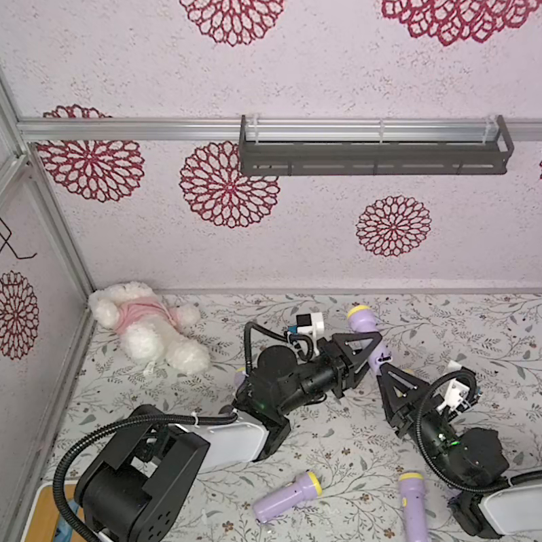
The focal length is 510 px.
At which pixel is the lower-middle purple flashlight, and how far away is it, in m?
(411, 485), 0.889 m
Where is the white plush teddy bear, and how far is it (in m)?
(150, 330), 0.932 m
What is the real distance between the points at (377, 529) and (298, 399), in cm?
29.1
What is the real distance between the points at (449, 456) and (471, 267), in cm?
67.2
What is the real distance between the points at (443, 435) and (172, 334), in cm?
60.3
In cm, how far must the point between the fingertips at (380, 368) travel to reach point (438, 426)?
12.7
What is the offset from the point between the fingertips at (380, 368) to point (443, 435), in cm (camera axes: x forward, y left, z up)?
-6.5, -8.1, -9.4
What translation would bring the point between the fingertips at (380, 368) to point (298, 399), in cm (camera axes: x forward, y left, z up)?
-3.1, 12.9, -4.6
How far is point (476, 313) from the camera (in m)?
1.199
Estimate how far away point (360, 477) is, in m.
0.932
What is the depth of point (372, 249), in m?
1.199
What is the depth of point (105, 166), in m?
1.016
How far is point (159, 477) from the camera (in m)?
0.508
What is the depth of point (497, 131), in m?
0.929
